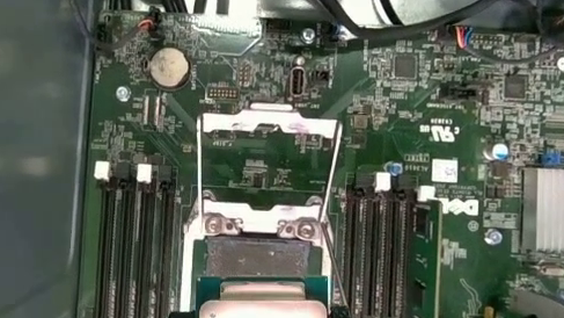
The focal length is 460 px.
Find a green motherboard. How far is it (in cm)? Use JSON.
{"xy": [414, 118], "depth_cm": 23.8}
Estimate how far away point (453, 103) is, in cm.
23.9
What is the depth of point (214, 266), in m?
0.230
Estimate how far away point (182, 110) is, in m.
0.239
